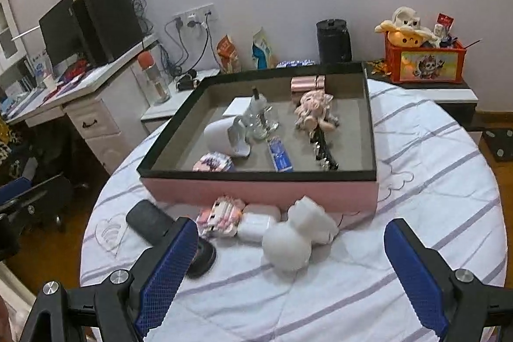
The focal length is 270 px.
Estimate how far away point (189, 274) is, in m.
0.239
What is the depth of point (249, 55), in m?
1.278
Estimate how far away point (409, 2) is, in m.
0.986
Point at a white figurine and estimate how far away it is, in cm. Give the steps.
Position in the image: (288, 242)
Endpoints: (269, 261), (325, 211)
Size in the image = √((325 − 269)² + (261 − 211)²) = 75 px
True size ≈ 6.6 cm
Distance = focal length × true size ÷ size in the image = 270 × 6.6 ÷ 75 = 23.8 cm
